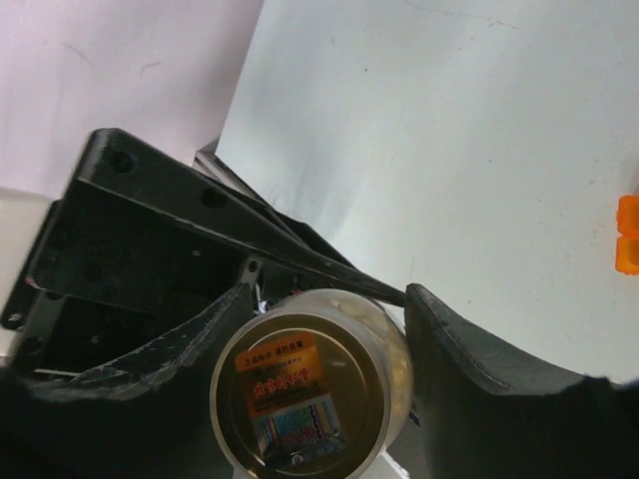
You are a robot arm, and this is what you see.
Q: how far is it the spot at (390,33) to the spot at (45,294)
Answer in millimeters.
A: 448 mm
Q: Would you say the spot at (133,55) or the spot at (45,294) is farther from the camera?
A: the spot at (133,55)
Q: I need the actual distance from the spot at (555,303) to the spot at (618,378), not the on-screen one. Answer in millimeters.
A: 72 mm
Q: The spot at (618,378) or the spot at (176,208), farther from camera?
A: the spot at (618,378)
